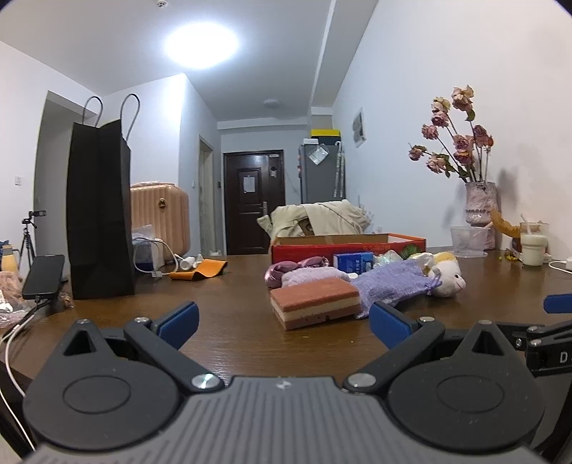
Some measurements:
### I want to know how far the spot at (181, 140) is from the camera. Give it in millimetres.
2872 millimeters

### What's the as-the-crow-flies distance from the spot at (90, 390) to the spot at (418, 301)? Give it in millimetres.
394 millimeters

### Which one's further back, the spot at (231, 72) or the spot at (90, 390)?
The spot at (231, 72)

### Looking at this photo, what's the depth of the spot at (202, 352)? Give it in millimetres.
238 millimeters

